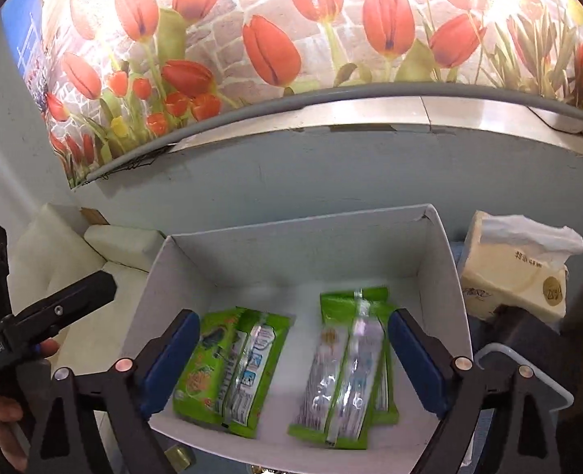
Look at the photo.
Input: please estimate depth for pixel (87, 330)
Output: 28.3 in.
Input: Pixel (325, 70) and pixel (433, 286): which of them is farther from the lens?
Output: Pixel (325, 70).
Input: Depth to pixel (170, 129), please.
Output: 14.0 in.
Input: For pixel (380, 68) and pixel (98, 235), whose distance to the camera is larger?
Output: Pixel (98, 235).
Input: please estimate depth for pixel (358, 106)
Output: 13.3 in.
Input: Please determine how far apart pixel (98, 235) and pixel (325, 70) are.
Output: 43.8 in.
